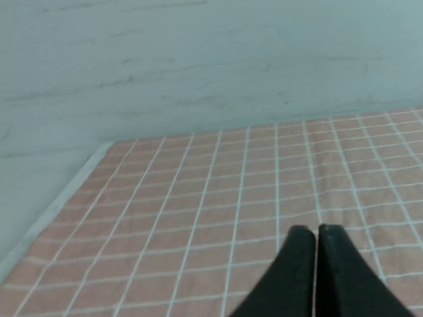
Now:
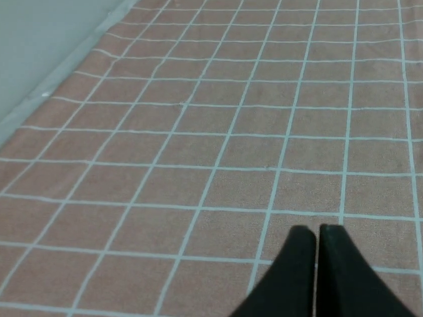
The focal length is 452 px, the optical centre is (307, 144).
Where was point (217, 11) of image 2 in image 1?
[147, 201]
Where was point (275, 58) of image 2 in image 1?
[205, 244]
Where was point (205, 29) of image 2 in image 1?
[136, 222]
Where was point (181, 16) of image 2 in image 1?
[111, 211]
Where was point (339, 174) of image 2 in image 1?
out of view
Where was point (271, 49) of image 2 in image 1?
[200, 236]
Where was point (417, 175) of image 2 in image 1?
out of view
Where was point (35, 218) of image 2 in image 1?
out of view
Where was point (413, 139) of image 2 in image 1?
out of view
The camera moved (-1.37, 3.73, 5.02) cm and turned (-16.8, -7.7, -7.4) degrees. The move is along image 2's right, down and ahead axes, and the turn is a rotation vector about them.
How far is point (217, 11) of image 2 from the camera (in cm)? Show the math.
In image 1: (147, 201)
Lens distortion: small
Without the rotation = (147, 201) rotated by (16.8, 7.7, 7.4) degrees = (214, 51)
Disparity in y = 51 - 11 = 40 px
Pixels from centre = 51 - 144 = -93 px
Depth = (focal length * move down - pixels from centre * move ahead) / disparity = (452 * 3.73 - (-93) * 5.02) / 40 = (1685.96 - (-466.86)) / 40 = 2152.82 / 40 = 53.8 cm
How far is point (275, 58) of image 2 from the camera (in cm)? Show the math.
In image 1: (205, 244)
Lens distortion: small
Without the rotation = (205, 244) rotated by (16.8, 7.7, 7.4) degrees = (266, 100)
Disparity in y = 100 - 58 = 42 px
Pixels from centre = 100 - 144 = -44 px
Depth = (focal length * move down - pixels from centre * move ahead) / disparity = (452 * 3.73 - (-44) * 5.02) / 42 = (1685.96 - (-220.88)) / 42 = 1906.84 / 42 = 45.4 cm
